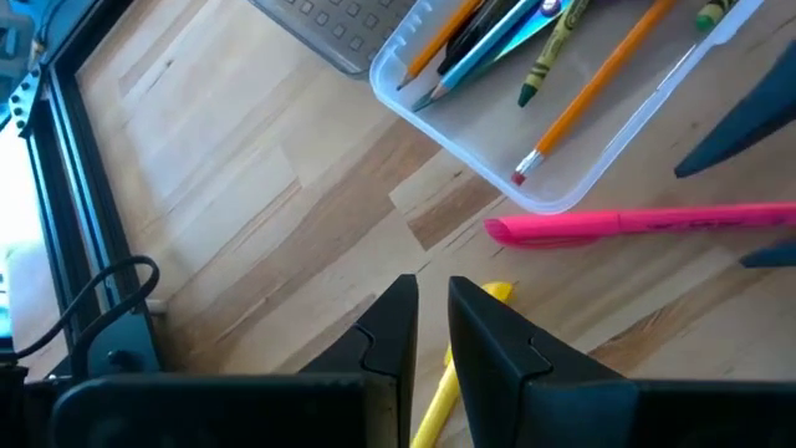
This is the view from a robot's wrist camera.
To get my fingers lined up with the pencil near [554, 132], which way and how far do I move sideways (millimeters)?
67 millimeters to the right
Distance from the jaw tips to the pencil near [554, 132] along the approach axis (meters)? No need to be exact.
about 0.11 meters
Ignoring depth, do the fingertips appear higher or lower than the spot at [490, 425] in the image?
higher
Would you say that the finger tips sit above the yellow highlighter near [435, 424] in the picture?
yes
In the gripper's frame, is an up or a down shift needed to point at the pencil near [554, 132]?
up
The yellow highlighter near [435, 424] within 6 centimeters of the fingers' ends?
no
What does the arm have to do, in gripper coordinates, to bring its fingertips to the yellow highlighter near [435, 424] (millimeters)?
8 millimeters to the right; 112 millimeters down; 64 millimeters forward
